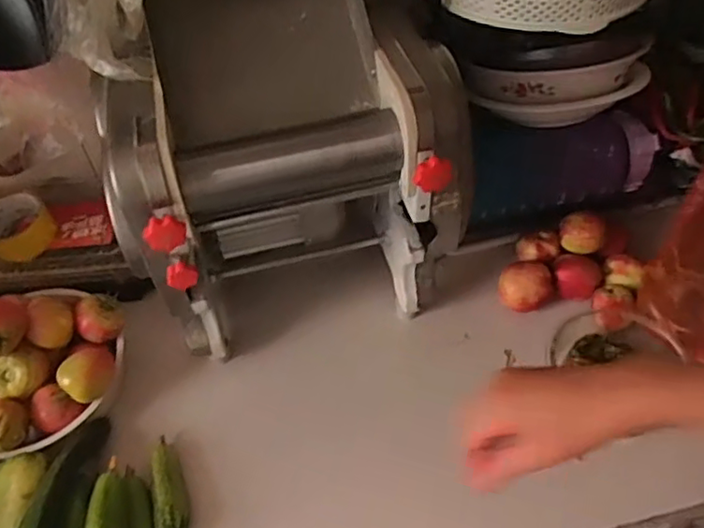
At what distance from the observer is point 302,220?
0.759 metres

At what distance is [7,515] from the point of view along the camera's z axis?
0.590m

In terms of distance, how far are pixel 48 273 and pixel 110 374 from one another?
167mm

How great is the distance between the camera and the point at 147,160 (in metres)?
0.506

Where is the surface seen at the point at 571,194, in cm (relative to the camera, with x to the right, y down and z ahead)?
(27.5, -8.8, 79.2)

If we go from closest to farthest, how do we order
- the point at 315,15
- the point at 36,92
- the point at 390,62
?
1. the point at 390,62
2. the point at 315,15
3. the point at 36,92

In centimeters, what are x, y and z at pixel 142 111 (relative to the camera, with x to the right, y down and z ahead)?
(-19.4, -14.1, 56.8)

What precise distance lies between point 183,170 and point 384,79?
20.1cm

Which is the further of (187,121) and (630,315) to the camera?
(630,315)

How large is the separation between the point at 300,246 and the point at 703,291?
44.6 centimetres

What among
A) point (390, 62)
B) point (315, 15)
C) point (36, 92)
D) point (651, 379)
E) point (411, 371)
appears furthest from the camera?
point (411, 371)

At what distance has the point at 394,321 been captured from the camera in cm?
79.1

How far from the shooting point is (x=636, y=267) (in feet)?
2.540

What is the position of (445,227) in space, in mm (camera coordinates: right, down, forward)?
(96, -38, 647)

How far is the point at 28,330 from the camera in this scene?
2.208 feet

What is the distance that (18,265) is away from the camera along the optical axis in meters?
0.768

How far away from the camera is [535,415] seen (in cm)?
41.1

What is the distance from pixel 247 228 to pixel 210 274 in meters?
0.072

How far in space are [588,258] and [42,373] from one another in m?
0.651

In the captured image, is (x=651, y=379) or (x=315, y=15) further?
(x=315, y=15)

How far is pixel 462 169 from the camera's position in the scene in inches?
22.94

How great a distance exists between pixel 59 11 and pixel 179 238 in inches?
11.30

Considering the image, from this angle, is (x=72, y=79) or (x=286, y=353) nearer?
(x=72, y=79)
